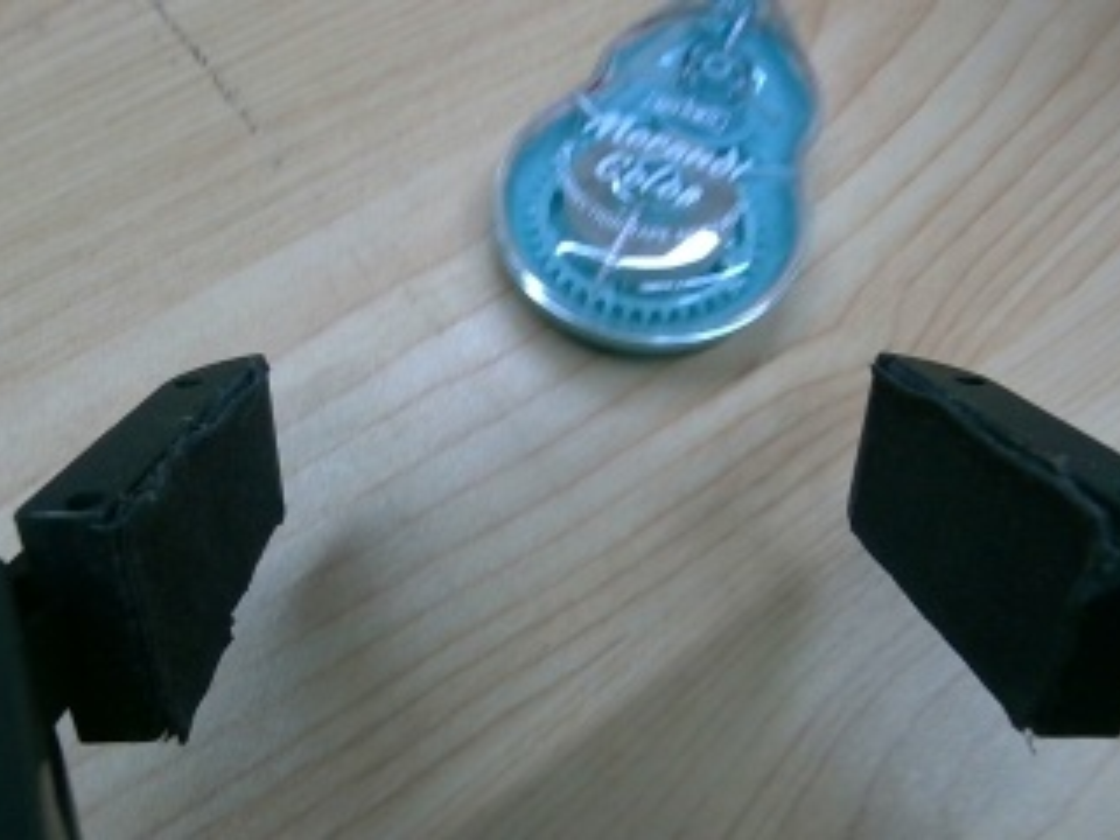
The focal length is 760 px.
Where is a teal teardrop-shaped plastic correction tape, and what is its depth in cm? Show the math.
Location: (652, 215)
Edges: (502, 176), (799, 176)
Apparent span = 799 − 502 = 297 px
True span ≈ 4.8 cm
Distance from the camera = focal length × true span / apparent span = 760 × 4.8 / 297 = 12.3 cm
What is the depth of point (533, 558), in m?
0.108
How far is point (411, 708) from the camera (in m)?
0.099
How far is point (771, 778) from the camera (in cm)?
9.6
